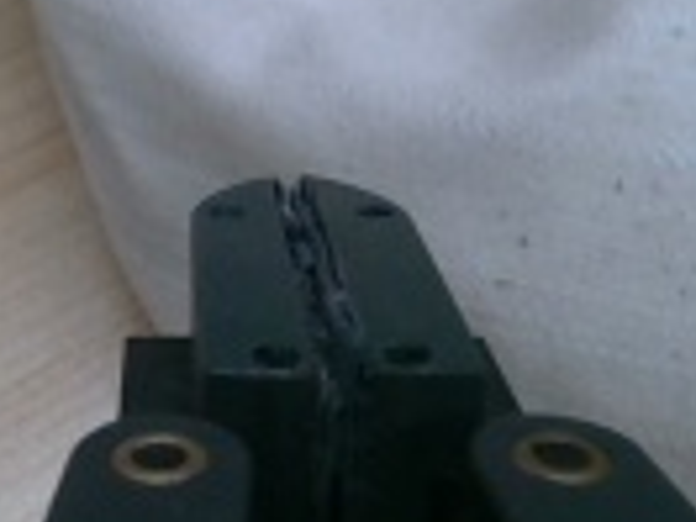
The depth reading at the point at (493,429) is 3.1in.
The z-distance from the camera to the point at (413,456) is 3.2in.
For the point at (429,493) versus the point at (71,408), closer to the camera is the point at (429,493).
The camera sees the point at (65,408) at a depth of 5.8in.
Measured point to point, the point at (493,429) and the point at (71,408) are 3.3in apart.
